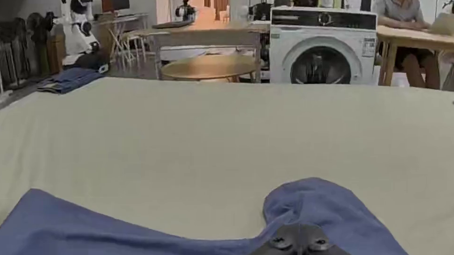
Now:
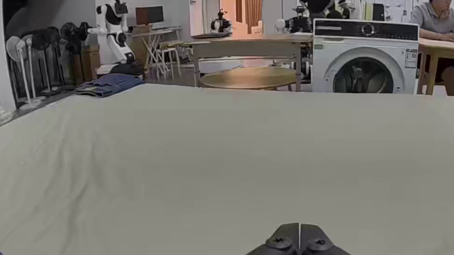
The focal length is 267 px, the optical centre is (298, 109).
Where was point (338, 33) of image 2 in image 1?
[294, 22]
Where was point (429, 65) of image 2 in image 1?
[388, 54]
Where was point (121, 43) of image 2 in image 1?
[87, 32]
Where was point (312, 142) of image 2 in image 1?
[253, 138]
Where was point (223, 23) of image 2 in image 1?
[188, 10]
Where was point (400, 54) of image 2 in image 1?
[358, 43]
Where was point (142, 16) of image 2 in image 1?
[107, 3]
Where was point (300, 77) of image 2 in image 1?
[260, 64]
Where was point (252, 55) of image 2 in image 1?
[214, 43]
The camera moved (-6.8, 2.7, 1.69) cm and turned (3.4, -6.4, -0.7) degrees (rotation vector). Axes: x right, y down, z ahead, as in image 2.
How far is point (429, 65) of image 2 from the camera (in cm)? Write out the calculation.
Match in image 1: (388, 54)
Lens distortion: too large to triangulate
Depth: about 143.4 cm
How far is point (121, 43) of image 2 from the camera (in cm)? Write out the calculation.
Match in image 1: (87, 32)
Lens distortion: too large to triangulate
Depth: about 327.0 cm
